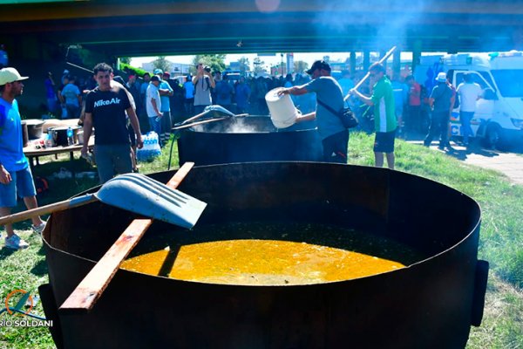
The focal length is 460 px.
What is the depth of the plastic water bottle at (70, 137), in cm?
751.2
